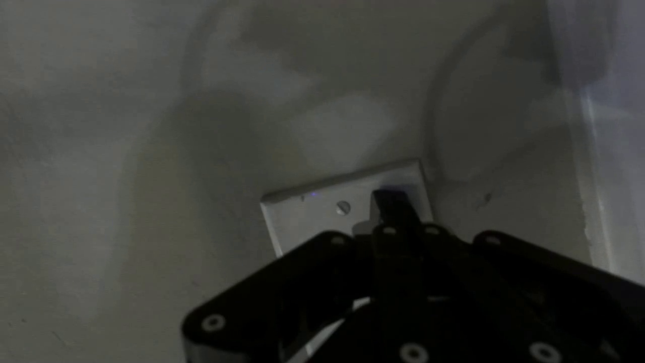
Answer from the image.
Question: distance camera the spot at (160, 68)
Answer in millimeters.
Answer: about 183 mm

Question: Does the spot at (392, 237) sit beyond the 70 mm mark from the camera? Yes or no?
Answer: yes

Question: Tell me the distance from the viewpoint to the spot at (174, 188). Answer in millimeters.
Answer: about 194 mm

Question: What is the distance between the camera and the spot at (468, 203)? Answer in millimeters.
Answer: about 176 mm

